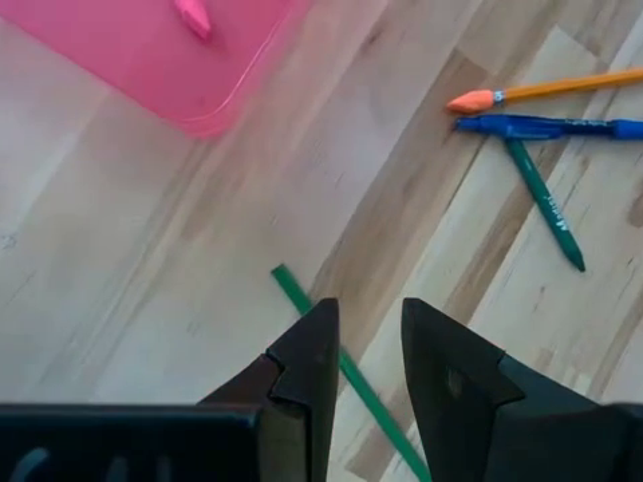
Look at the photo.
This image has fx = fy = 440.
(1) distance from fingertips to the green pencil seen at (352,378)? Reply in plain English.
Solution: About 13.2 centimetres from the green pencil seen at (352,378).
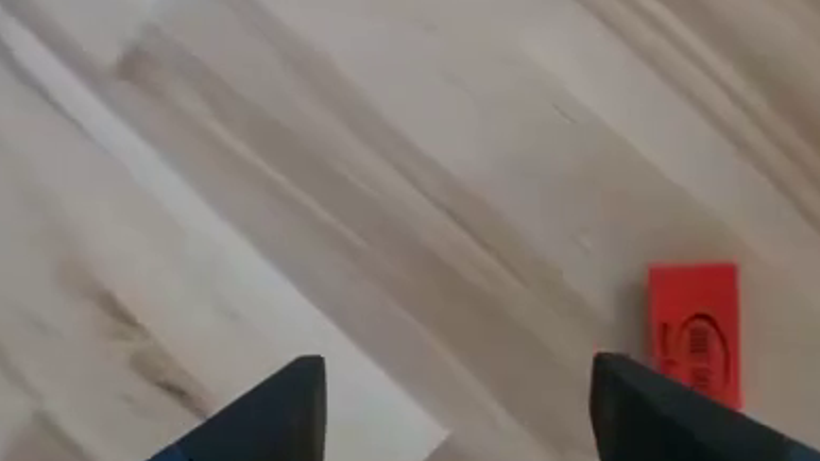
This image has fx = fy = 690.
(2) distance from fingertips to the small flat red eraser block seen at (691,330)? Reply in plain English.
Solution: About 8.1 centimetres from the small flat red eraser block seen at (691,330).
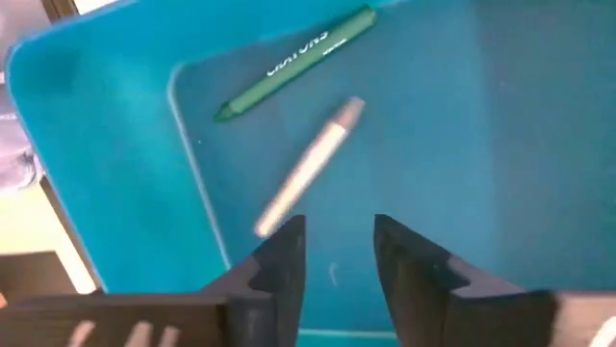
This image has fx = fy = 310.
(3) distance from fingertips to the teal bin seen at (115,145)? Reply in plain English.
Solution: About 10.7 centimetres from the teal bin seen at (115,145).
